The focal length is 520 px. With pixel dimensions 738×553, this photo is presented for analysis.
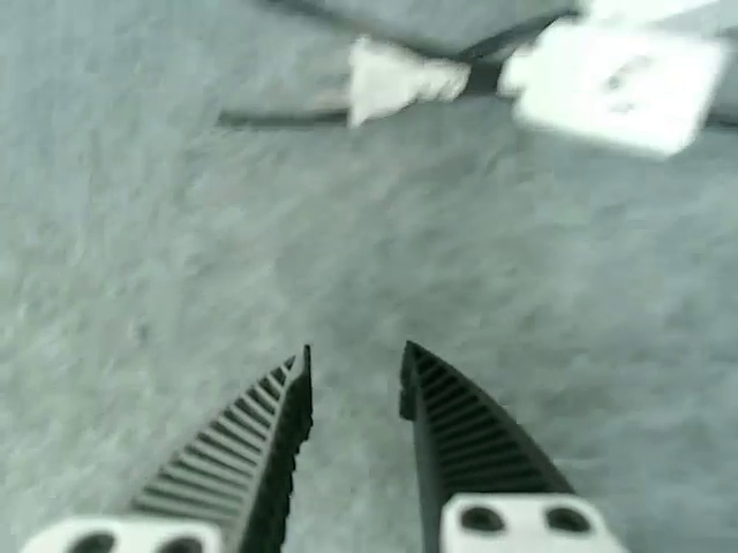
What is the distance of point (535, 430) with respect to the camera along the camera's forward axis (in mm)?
152

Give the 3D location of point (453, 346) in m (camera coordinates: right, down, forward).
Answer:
(0.027, 0.022, 0.163)

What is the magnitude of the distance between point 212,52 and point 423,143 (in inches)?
3.84

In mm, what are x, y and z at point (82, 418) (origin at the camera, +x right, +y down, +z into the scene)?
(-99, 49, 182)

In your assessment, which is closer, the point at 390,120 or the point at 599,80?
the point at 599,80

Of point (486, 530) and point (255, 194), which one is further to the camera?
point (255, 194)

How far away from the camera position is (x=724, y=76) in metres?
0.169

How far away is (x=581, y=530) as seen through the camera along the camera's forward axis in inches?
2.91

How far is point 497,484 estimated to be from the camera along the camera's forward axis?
0.271 feet

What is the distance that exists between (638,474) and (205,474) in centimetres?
12.0

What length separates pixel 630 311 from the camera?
15.5cm

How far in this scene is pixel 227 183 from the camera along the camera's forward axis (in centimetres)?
19.5

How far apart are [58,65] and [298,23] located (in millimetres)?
109

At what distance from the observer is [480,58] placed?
0.578ft

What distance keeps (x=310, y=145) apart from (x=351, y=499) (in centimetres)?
12.2

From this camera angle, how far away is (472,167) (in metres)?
0.178

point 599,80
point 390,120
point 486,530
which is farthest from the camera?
point 390,120

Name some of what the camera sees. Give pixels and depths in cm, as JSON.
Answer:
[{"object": "socket", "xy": [623, 76], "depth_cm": 15.1}]
